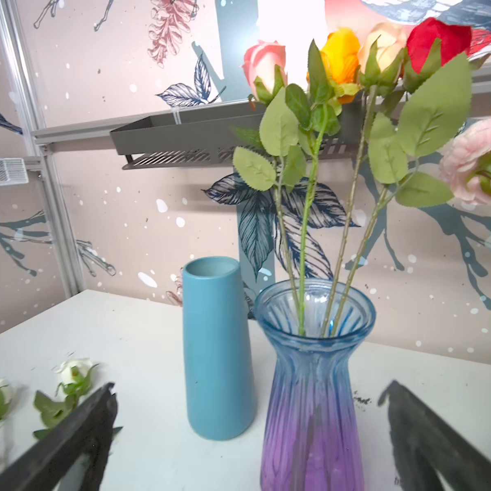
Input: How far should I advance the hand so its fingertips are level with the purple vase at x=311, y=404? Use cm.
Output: 8.3 cm
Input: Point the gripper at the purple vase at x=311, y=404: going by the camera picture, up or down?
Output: down
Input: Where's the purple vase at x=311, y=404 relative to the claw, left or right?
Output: right
